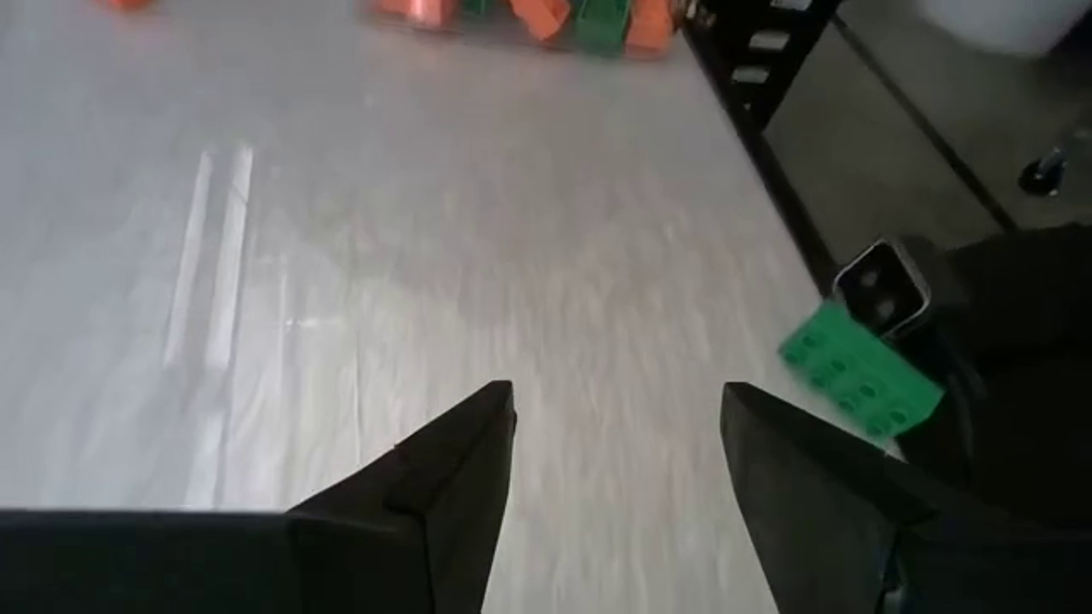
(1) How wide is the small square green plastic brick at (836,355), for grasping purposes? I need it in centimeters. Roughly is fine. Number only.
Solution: 3
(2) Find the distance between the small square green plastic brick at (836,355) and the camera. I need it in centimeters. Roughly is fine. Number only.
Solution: 26
